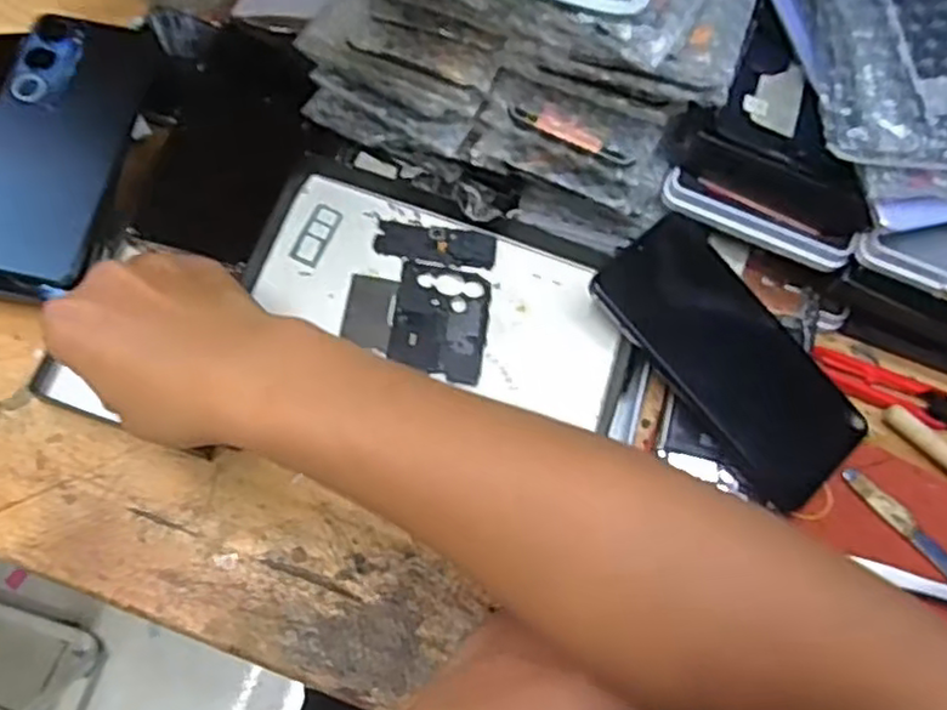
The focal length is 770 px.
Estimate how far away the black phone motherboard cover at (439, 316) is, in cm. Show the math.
Endpoints: (450, 268), (430, 374)
Real span ~ 5.7 cm
Span in the image = sqrt((450 - 430)**2 + (374 - 268)**2) = 108 px
Depth = focal length * real span / span in the image = 770 * 5.7 / 108 = 40.6 cm
